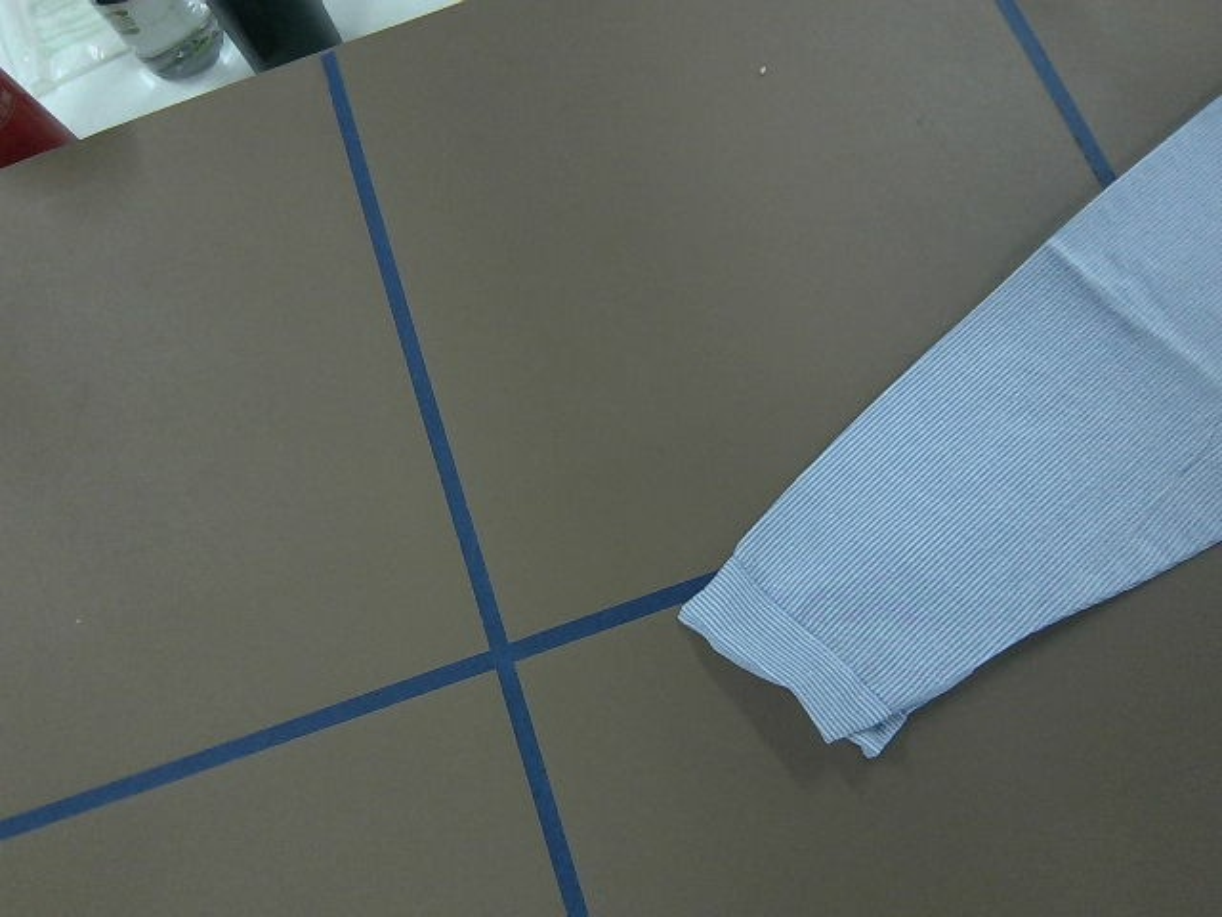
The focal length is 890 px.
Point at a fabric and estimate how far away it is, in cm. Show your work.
Pixel: (1033, 472)
Endpoints: (936, 344), (1150, 575)
Apparent span = √((1150 − 936)² + (575 − 344)²) = 315 px
Actual span ≈ 15.7 cm
Depth = focal length × actual span / apparent span = 890 × 15.7 / 315 = 44.4 cm
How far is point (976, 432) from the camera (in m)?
0.467
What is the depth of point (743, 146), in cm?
52.4
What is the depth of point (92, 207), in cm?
55.8
